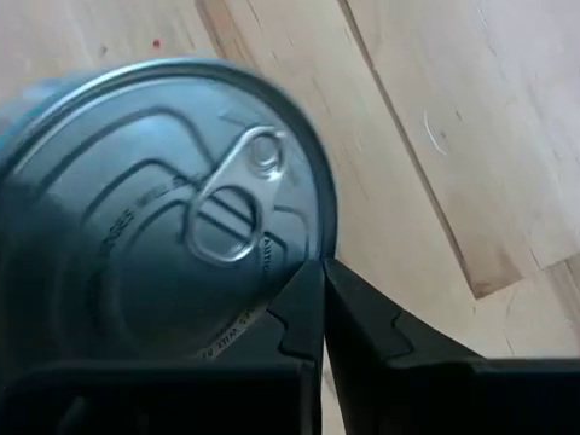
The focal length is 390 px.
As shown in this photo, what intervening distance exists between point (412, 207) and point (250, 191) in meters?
0.054

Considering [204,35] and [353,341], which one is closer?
[353,341]

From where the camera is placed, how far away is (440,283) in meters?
0.131

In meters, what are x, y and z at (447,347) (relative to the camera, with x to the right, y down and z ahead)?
(0.025, 0.020, 0.062)

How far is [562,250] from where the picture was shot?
0.130 meters

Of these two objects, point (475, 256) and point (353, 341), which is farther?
point (475, 256)

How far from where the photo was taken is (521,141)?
0.422 ft

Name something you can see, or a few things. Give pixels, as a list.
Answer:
- blue-labelled can [125, 230]

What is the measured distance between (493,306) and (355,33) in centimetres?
10.2

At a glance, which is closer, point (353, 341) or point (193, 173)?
point (353, 341)

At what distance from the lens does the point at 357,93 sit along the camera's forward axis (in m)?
0.130

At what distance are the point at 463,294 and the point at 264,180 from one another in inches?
3.00

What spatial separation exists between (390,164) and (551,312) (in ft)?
0.240

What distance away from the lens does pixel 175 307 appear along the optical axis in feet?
0.417

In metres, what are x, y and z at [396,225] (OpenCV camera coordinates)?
(0.036, 0.003, 0.131)

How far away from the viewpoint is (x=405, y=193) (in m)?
0.130

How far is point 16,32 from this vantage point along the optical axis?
0.132 m

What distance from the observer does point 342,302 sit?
0.081 m
